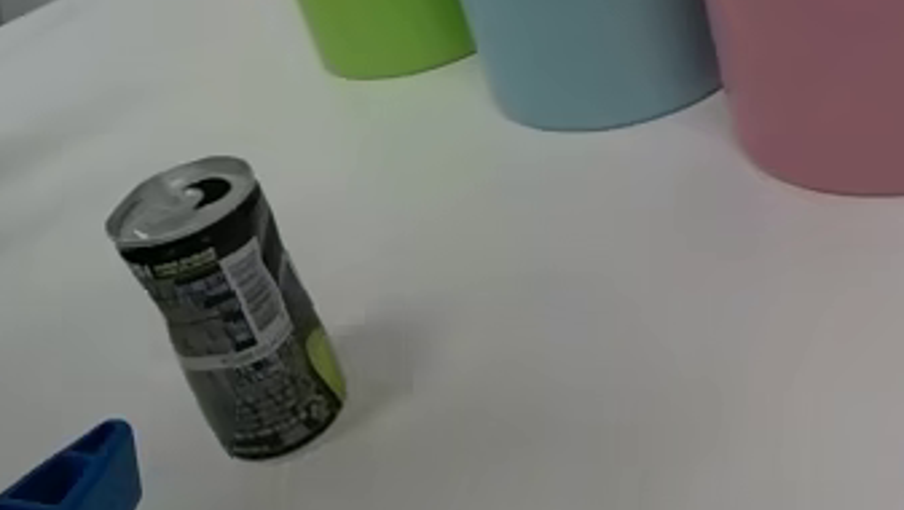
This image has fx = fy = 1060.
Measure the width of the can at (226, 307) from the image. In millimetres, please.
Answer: 48 mm
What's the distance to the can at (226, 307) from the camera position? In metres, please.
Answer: 0.356 m
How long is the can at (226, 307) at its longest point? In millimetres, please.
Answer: 113 mm
